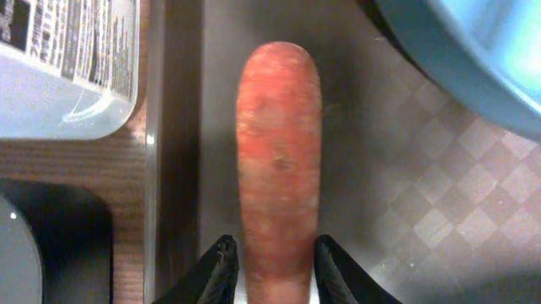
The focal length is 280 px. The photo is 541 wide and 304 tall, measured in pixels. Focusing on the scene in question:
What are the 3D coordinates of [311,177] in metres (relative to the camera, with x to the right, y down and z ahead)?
(0.012, 0.008, 0.085)

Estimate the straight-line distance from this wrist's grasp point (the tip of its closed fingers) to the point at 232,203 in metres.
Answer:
0.023

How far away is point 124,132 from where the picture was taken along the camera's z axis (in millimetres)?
107

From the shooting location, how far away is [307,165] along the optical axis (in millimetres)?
84

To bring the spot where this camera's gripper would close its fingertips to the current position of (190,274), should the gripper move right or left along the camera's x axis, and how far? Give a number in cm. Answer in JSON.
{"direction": "left", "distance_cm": 1.9}

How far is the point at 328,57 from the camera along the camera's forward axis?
0.352 ft

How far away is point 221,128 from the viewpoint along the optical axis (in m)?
0.106

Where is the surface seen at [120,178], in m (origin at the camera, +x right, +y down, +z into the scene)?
(-0.059, 0.010, 0.106)

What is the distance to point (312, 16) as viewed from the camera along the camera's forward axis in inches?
4.22

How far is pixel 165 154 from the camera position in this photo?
0.095 metres

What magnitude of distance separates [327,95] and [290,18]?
3.3 centimetres

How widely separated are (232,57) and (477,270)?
128 millimetres

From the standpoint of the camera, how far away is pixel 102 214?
101 millimetres

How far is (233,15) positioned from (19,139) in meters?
0.096

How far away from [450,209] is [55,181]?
156 mm

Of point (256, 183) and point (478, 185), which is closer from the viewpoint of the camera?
point (256, 183)

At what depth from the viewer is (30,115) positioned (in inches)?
2.45

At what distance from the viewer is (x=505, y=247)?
10.8 centimetres

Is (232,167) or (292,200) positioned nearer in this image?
(292,200)

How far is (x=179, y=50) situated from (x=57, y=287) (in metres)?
0.080

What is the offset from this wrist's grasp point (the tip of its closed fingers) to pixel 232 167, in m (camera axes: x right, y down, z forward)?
(-0.015, -0.028, 0.011)

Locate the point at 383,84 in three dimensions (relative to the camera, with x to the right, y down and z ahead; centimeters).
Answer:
(4.3, -2.7, 10.8)

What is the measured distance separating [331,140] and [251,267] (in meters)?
0.055

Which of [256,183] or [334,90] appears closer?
[256,183]

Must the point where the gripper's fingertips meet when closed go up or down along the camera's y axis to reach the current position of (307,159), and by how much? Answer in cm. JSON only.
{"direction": "up", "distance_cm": 3.2}
